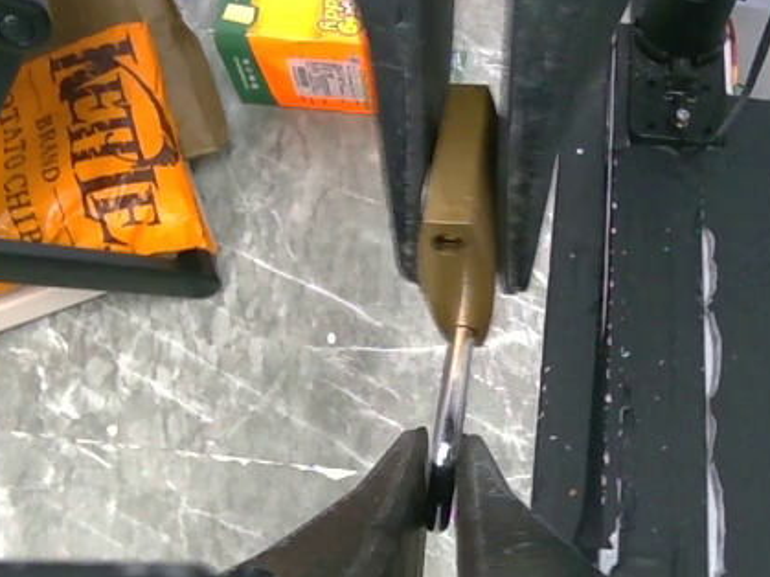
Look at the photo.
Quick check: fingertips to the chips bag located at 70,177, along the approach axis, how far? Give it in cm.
26.5 centimeters
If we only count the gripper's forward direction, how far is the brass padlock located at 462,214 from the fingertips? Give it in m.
0.009 meters
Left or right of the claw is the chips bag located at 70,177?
left
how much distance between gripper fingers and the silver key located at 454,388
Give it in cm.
2.0 centimeters
